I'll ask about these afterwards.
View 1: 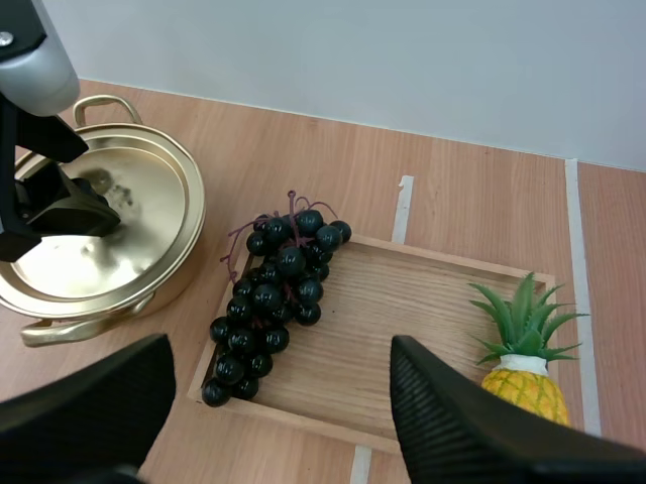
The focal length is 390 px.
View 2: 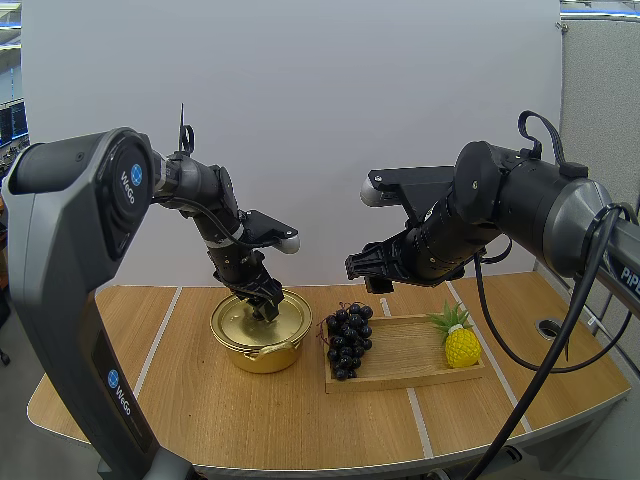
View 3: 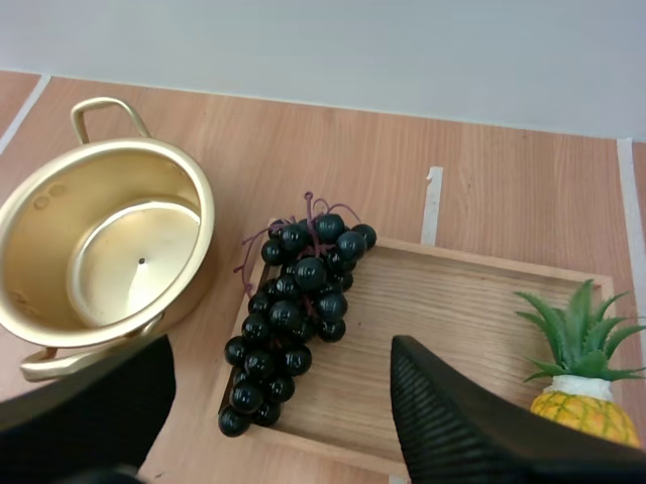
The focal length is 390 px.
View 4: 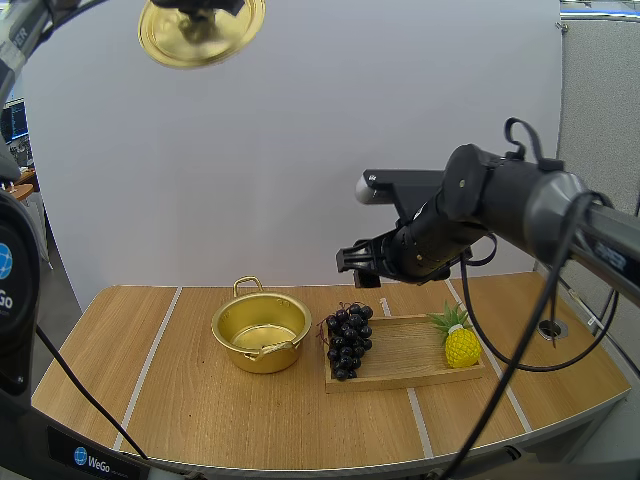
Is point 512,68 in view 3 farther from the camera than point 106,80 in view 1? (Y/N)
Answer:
N
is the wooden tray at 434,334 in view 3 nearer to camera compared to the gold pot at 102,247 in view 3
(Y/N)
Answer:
Y
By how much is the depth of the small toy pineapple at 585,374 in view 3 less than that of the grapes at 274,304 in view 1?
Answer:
54 mm
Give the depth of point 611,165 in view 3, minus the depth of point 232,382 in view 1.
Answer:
81 mm
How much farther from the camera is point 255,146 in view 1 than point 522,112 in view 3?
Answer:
64 mm
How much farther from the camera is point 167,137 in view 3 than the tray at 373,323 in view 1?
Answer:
78 mm
